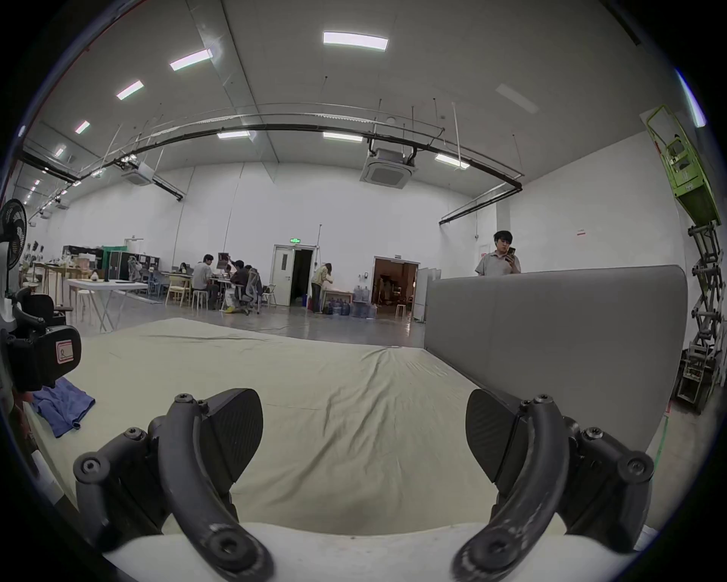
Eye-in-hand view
real distance the spot at pixel (250,149) to the spot at pixel (404,394) = 8.6 m
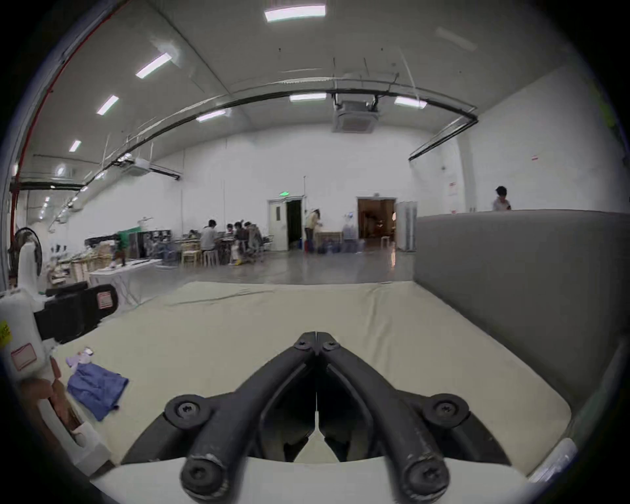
real distance the spot at pixel (271,332) to the spot at pixel (226,172) = 8.2 m
